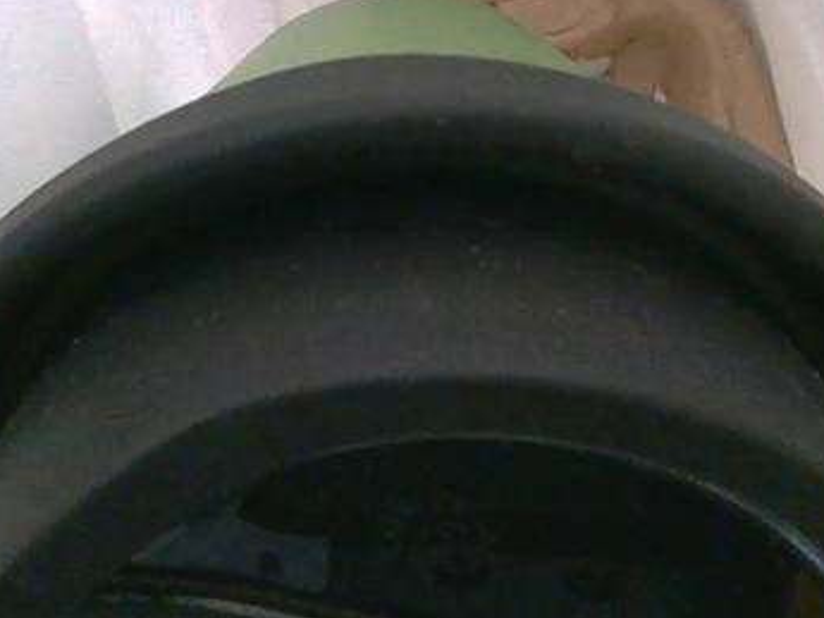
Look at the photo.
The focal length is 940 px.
[request] How far away is the coffee cup at (423,325) from the hand's fingertips? (in cm)
[reply] That's about 5.0 centimeters.
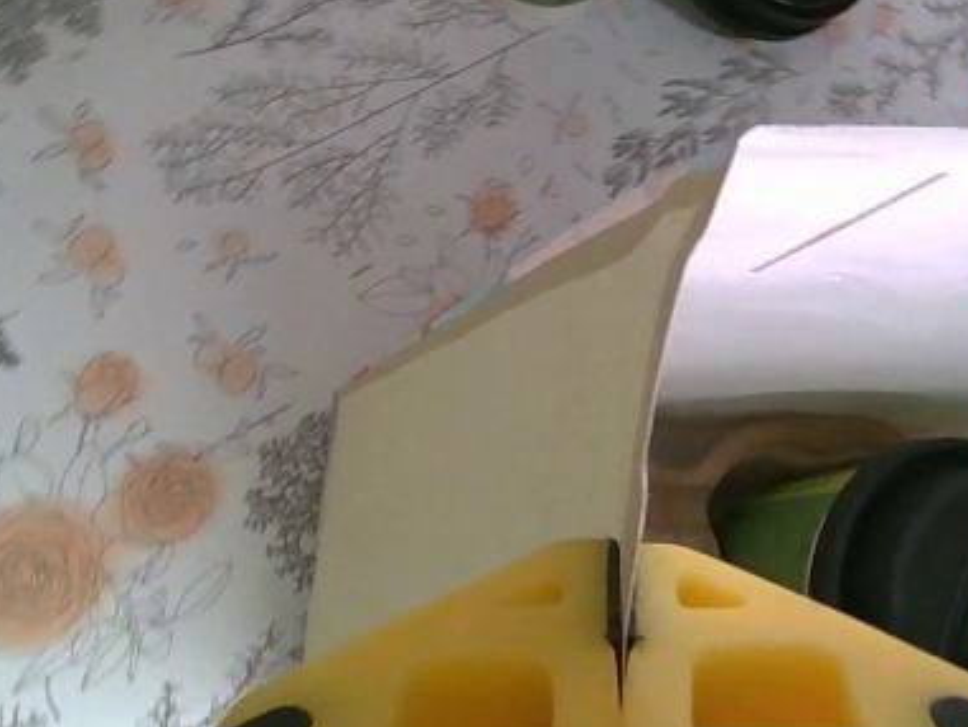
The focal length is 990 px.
[request] How far away is the brown pulp carrier tray at (758,446) from the hand's fingertips? (in cm)
[reply] That's about 23.3 centimeters.
